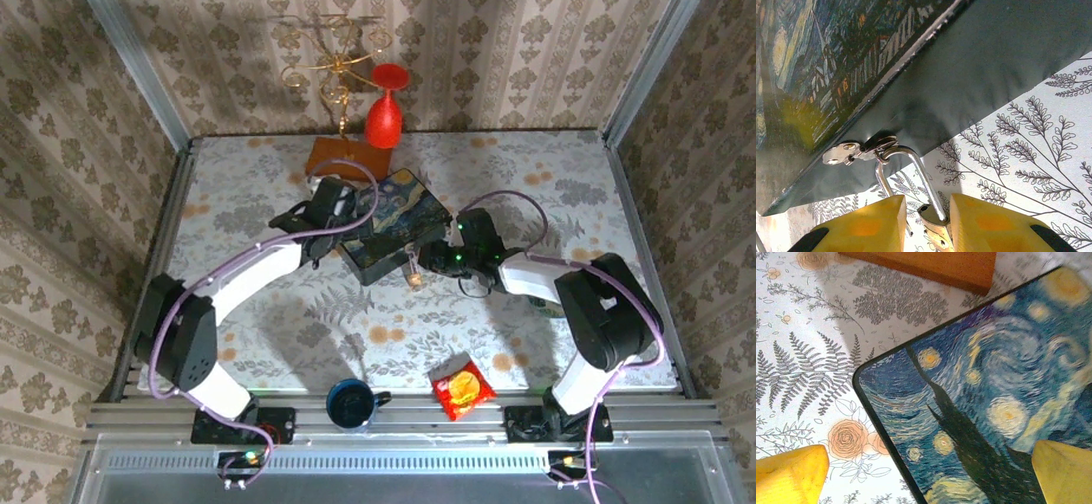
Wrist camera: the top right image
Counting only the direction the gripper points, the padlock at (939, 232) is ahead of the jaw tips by 17 millimeters.
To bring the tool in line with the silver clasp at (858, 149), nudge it left.
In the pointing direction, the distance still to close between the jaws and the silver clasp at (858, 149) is 9 millimeters.
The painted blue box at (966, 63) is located 63 millimeters from the end effector's fingertips.
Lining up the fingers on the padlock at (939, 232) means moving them 7 millimeters to the right and 42 millimeters down.
